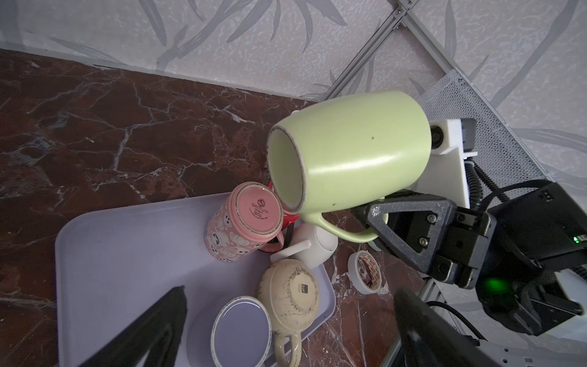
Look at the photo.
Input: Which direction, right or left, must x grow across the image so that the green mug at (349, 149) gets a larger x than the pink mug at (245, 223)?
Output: right
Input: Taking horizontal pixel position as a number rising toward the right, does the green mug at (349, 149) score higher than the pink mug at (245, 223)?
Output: yes
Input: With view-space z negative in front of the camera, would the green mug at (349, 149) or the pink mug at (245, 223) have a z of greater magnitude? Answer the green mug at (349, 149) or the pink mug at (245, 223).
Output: the pink mug
